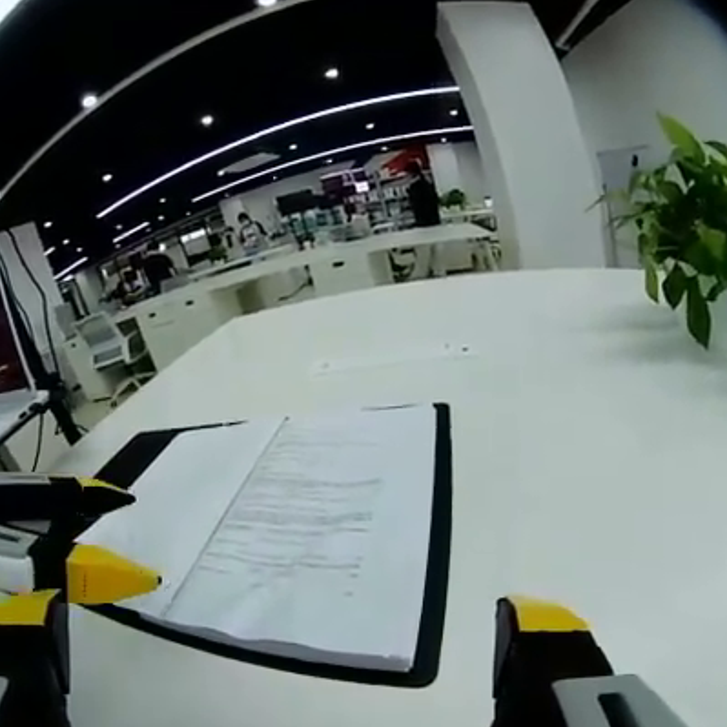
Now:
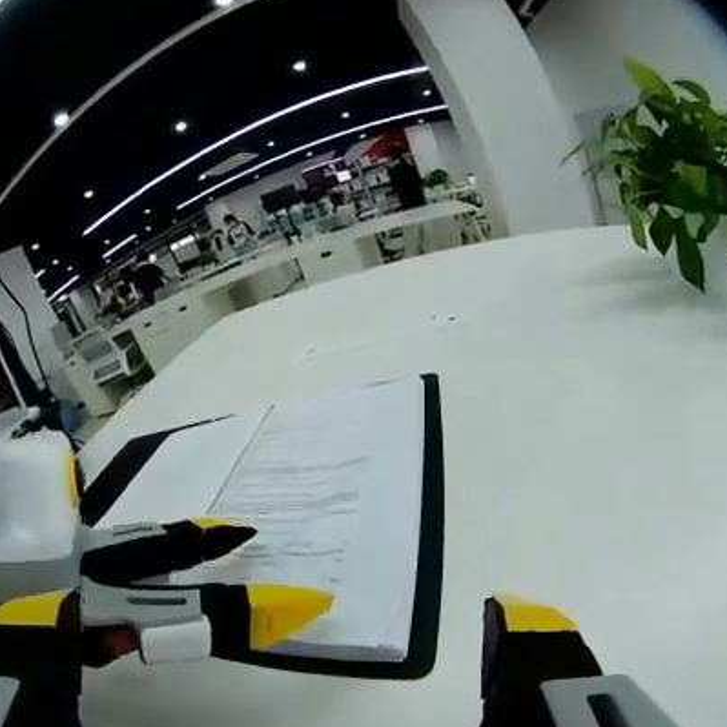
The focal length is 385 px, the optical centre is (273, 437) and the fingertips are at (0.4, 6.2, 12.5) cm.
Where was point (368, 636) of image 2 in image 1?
[380, 647]
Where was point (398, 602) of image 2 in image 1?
[406, 618]
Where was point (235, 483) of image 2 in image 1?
[250, 492]
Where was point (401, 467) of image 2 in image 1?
[413, 491]
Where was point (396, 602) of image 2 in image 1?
[404, 618]
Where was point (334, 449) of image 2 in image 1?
[348, 467]
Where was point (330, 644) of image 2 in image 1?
[343, 651]
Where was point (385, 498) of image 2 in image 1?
[397, 519]
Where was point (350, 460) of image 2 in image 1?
[364, 480]
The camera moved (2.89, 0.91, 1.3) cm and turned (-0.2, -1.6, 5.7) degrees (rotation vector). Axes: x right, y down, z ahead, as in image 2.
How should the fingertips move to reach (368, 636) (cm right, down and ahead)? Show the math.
In image 1: (380, 647)
Lens distortion: too large to triangulate
Estimated depth ≈ 18.1 cm
Right of the camera ≈ 5.1 cm
Down from the camera ≈ 10.6 cm
From the fingertips = (right, down, depth) - fingertips = (5.1, 10.6, 18.1) - (0.4, 6.2, 12.5) = (4.7, 4.4, 5.6) cm
Is that point where the fingertips would close? no
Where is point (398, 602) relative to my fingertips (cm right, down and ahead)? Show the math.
In image 1: (406, 618)
Lens distortion: too large to triangulate
Estimated depth ≈ 19.1 cm
Right of the camera ≈ 6.9 cm
Down from the camera ≈ 9.1 cm
From the fingertips = (right, down, depth) - fingertips = (6.9, 9.1, 19.1) - (0.4, 6.2, 12.5) = (6.5, 2.9, 6.6) cm
Is that point where the fingertips would close? no
